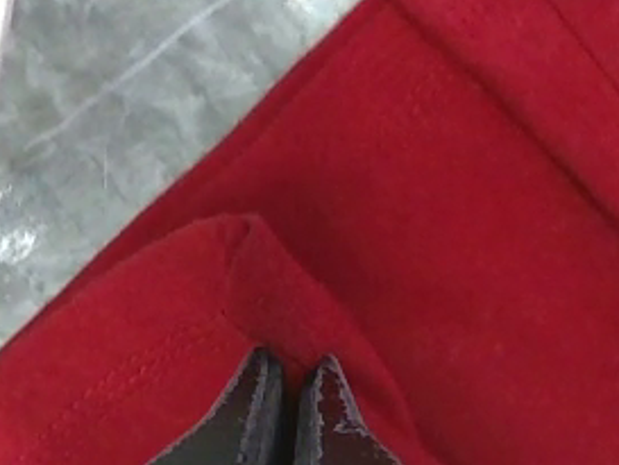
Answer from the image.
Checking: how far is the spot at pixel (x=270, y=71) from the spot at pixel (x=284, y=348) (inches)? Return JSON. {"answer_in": 2.3}
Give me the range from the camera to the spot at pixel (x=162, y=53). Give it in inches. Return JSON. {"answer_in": 7.3}
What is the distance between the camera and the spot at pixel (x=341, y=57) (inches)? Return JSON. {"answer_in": 7.3}
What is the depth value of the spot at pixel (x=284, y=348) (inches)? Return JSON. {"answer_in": 6.7}
